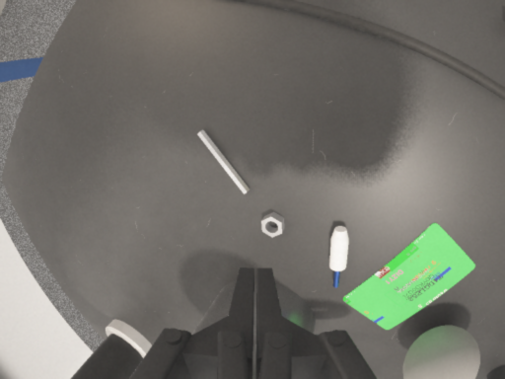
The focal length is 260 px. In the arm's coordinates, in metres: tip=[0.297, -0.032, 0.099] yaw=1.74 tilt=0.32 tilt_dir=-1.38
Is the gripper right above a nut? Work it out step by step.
Nut: pixel (271, 229)
Going straight down, the gripper lands at: (296, 200)
Error right in the picture ≈ -0.014 m
Error up in the picture ≈ -0.021 m
Picture right, in the arm's axes = (cos(yaw), sin(yaw)) = (cos(1.74), sin(1.74)) = (-0.168, 0.986)
Picture up, in the arm's axes = (-sin(yaw), cos(yaw)) = (-0.986, -0.168)
Move = error right × picture right + error up × picture up = -0.014 × (-0.168, 0.986) + (-0.021) × (-0.986, -0.168) = (0.023, -0.010) m
Goal = tip + move = (0.297, -0.032) + (0.023, -0.010) = (0.320, -0.042) m
Length of the move = √(0.023² + (-0.010)²) = 0.025 m
Lined up (within 0.02 m)? 0.025 ≥ 0.02, so no
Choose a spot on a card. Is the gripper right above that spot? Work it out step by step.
Card: pixel (411, 278)
Going straight down, the gripper lands at: (296, 200)
Error right in the picture ≈ 0.085 m
Error up in the picture ≈ -0.045 m
Picture right, in the arm's axes = (cos(yaw), sin(yaw)) = (cos(1.74), sin(1.74)) = (-0.168, 0.986)
Picture up, in the arm's axes = (-sin(yaw), cos(yaw)) = (-0.986, -0.168)
Move = error right × picture right + error up × picture up = 0.085 × (-0.168, 0.986) + (-0.045) × (-0.986, -0.168) = (0.030, 0.091) m
Goal = tip + move = (0.297, -0.032) + (0.030, 0.091) = (0.327, 0.059) m
Length of the move = √(0.030² + 0.091²) = 0.096 m
Lined up (within 0.02 m)? 0.096 ≥ 0.02, so no
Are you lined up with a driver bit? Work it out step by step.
Driver bit: pixel (223, 161)
Going straight down, the gripper lands at: (296, 200)
Error right in the picture ≈ -0.045 m
Error up in the picture ≈ 0.021 m
Picture right, in the arm's axes = (cos(yaw), sin(yaw)) = (cos(1.74), sin(1.74)) = (-0.168, 0.986)
Picture up, in the arm's axes = (-sin(yaw), cos(yaw)) = (-0.986, -0.168)
Move = error right × picture right + error up × picture up = -0.045 × (-0.168, 0.986) + 0.021 × (-0.986, -0.168) = (-0.013, -0.048) m
Goal = tip + move = (0.297, -0.032) + (-0.013, -0.048) = (0.284, -0.080) m
Length of the move = √((-0.013)² + (-0.048)²) = 0.050 m
Lined up (within 0.02 m)? 0.050 ≥ 0.02, so no
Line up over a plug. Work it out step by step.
Plug: pixel (338, 252)
Going straight down, the gripper lands at: (296, 200)
Error right in the picture ≈ 0.029 m
Error up in the picture ≈ -0.024 m
Picture right, in the arm's axes = (cos(yaw), sin(yaw)) = (cos(1.74), sin(1.74)) = (-0.168, 0.986)
Picture up, in the arm's axes = (-sin(yaw), cos(yaw)) = (-0.986, -0.168)
Move = error right × picture right + error up × picture up = 0.029 × (-0.168, 0.986) + (-0.024) × (-0.986, -0.168) = (0.019, 0.033) m
Goal = tip + move = (0.297, -0.032) + (0.019, 0.033) = (0.316, 0.001) m
Length of the move = √(0.019² + 0.033²) = 0.038 m
Lined up to begin with (within 0.02 m)? 0.038 ≥ 0.02, so no
